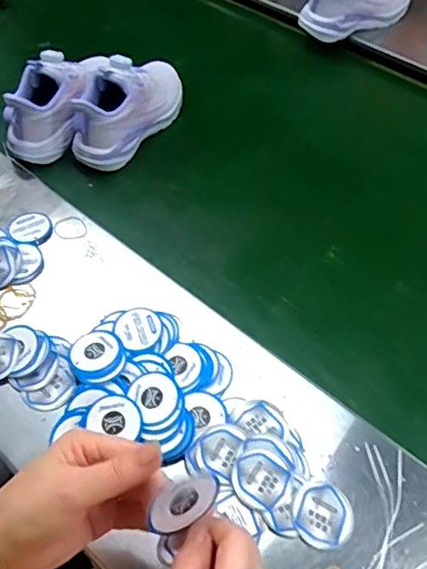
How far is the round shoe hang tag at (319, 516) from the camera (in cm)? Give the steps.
Edge pixels: (322, 483), (323, 550)
True span parallel to the image plane ≈ 5.4 cm
Apparent span = √((323 - 322)² + (550 - 483)²) = 67 px
Focal length ≈ 530 px
Distance from the camera = focal length × true span / apparent span = 530 × 5.4 / 67 = 42.7 cm
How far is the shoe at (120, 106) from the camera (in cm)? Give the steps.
Edge pixels: (115, 55), (115, 171)
True span parallel to the image plane ≈ 15.5 cm
Apparent span = 171 - 55 = 116 px
Distance from the camera = focal length × true span / apparent span = 530 × 15.5 / 116 = 70.8 cm
